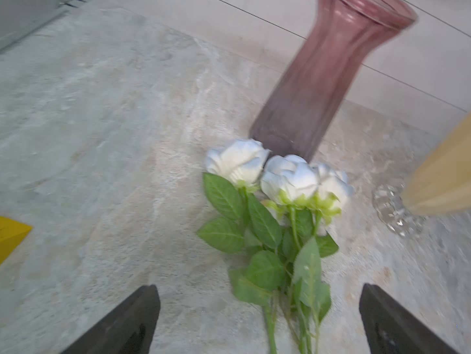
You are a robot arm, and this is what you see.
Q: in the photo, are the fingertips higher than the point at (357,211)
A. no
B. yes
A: A
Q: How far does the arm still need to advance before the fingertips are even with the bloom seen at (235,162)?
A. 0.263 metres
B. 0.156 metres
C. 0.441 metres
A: B
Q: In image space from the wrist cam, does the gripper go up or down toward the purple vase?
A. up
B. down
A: A
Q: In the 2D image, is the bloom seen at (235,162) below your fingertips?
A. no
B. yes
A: A
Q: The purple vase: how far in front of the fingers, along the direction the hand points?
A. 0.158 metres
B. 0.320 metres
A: A
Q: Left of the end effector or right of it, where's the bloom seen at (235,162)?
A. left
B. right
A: A
